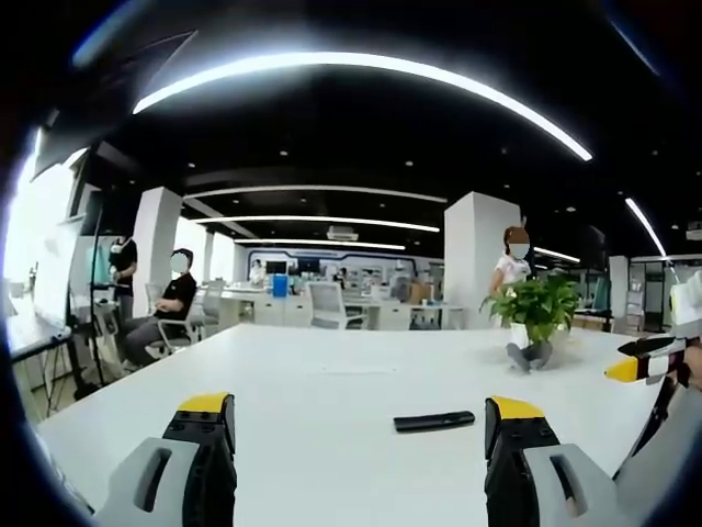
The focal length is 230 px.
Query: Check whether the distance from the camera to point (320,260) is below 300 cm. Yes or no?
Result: no
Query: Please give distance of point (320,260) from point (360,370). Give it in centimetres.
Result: approx. 457.6 cm
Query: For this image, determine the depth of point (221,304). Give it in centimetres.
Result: approx. 250.8 cm
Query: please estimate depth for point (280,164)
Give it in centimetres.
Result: approx. 260.4 cm
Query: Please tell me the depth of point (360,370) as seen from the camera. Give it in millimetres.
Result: approx. 628 mm
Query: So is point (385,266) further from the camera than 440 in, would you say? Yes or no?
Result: no
